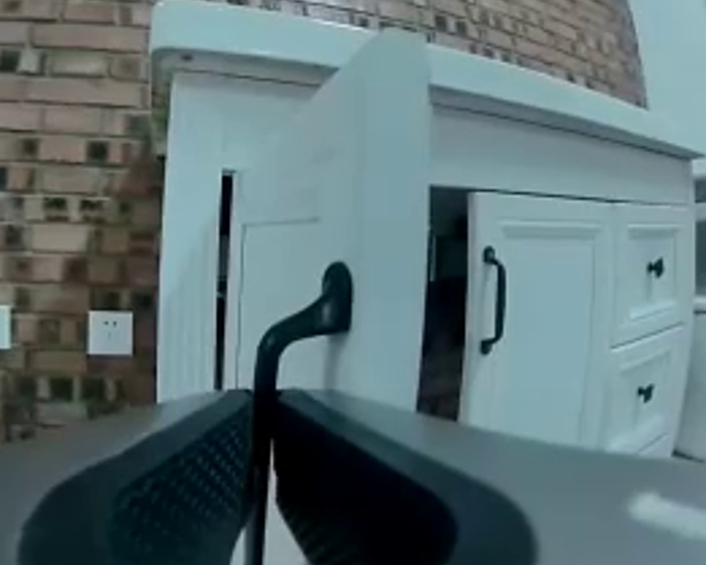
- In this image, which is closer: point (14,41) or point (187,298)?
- point (187,298)
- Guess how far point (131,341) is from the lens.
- 28.5 inches
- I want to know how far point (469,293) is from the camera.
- 19.0 inches
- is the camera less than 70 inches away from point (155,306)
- yes
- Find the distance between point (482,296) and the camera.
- 19.1 inches
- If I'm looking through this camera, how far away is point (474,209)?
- 18.9 inches
